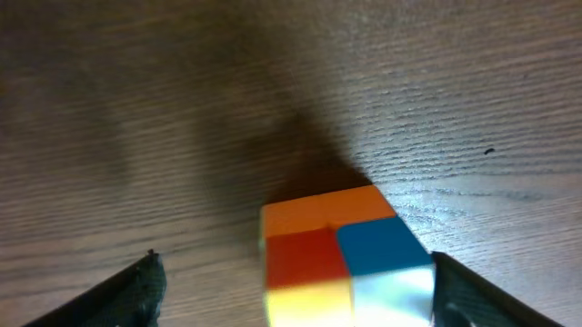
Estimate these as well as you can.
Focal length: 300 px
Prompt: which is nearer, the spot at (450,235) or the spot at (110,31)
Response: the spot at (110,31)

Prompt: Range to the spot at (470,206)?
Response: about 13.7 centimetres

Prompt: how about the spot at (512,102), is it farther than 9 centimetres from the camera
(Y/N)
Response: Y

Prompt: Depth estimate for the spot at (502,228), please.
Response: about 14.3 centimetres

